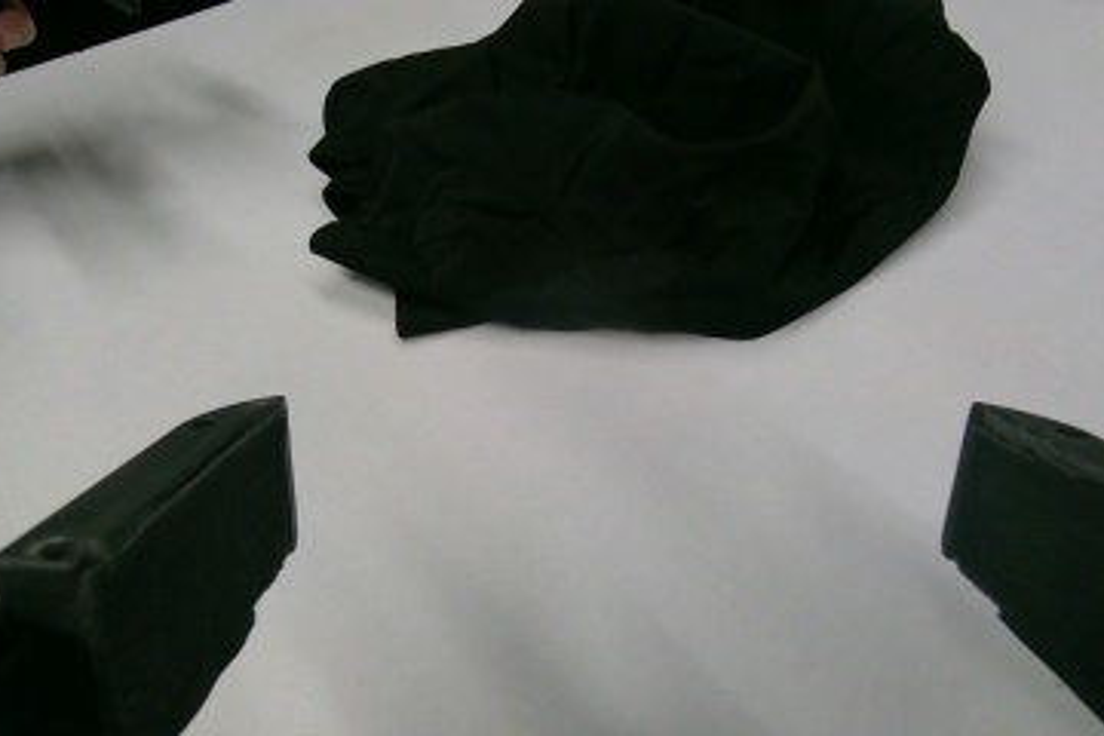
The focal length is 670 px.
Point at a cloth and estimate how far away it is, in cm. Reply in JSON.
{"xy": [651, 170], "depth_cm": 19.5}
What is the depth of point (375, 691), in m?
0.14
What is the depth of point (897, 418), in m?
0.17
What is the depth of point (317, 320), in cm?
23.0
